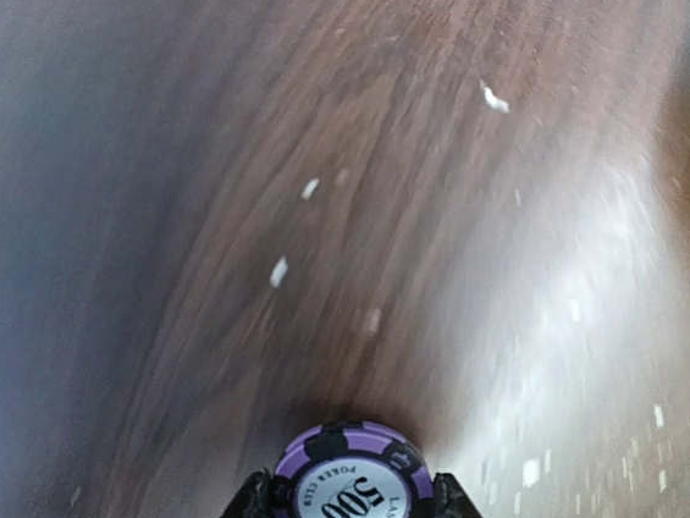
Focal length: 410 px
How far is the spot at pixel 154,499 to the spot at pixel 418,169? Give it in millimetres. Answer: 134
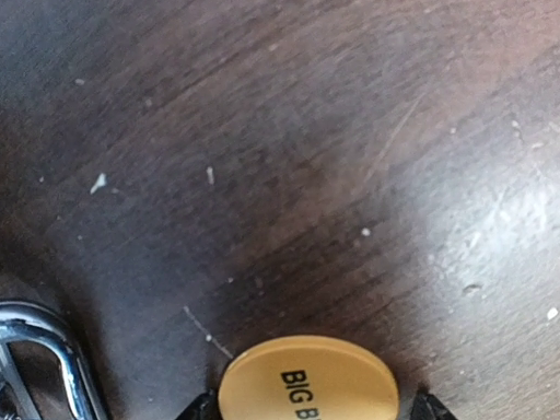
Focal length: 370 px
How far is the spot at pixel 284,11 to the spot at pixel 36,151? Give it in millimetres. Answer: 66
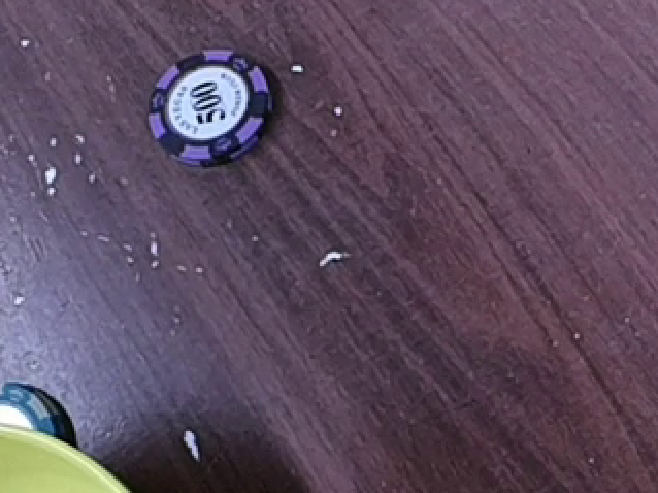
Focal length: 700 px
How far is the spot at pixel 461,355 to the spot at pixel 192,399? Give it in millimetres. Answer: 79
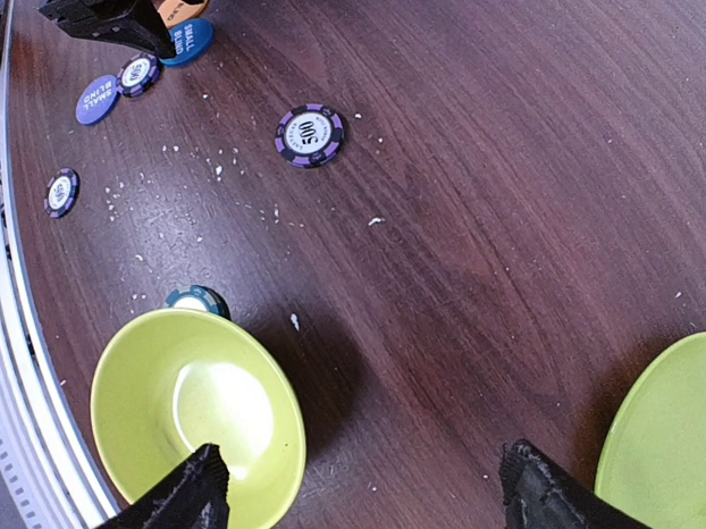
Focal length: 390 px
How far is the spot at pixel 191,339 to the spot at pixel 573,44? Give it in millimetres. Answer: 309
